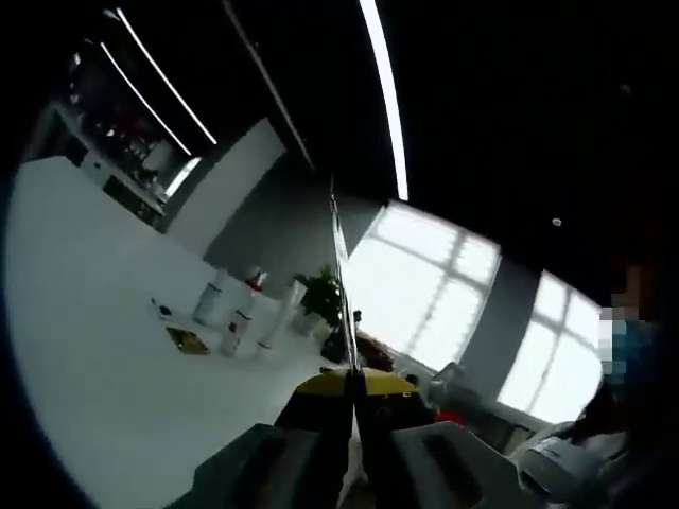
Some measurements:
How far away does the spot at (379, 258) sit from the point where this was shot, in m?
~2.633 metres.
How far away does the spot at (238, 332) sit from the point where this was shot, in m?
~0.340 metres.
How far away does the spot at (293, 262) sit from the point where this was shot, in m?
~2.901 metres.
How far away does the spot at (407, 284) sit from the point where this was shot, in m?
~2.427 metres.
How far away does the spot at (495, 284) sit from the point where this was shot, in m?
~2.145 metres.
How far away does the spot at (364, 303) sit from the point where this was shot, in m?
~2.467 metres.
